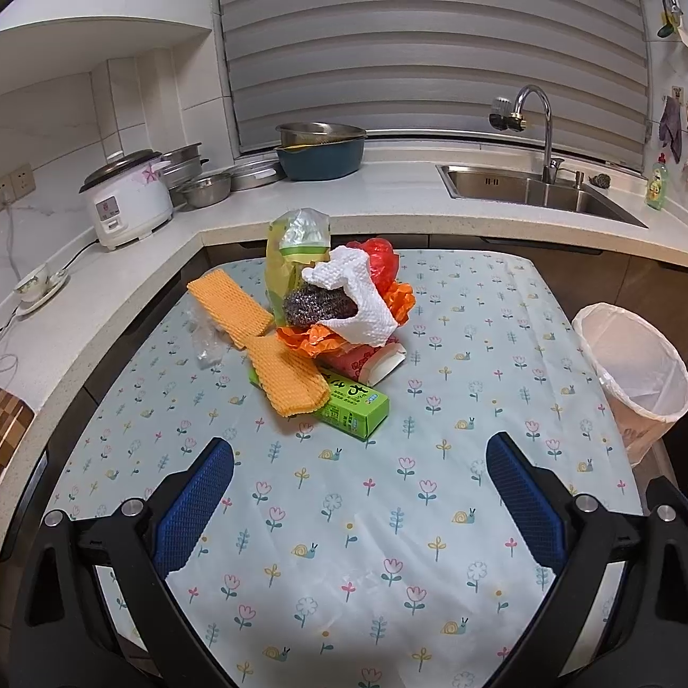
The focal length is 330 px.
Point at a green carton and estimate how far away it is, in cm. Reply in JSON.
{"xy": [356, 405], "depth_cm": 30.4}
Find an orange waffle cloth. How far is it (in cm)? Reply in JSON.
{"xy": [260, 350], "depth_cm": 36.2}
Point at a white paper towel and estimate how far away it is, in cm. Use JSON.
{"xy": [356, 296], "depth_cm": 27.0}
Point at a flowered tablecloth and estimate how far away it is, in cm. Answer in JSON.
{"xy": [409, 529], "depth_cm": 23.4}
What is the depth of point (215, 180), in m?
0.795
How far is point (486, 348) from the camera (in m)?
0.385
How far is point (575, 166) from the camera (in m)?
0.862
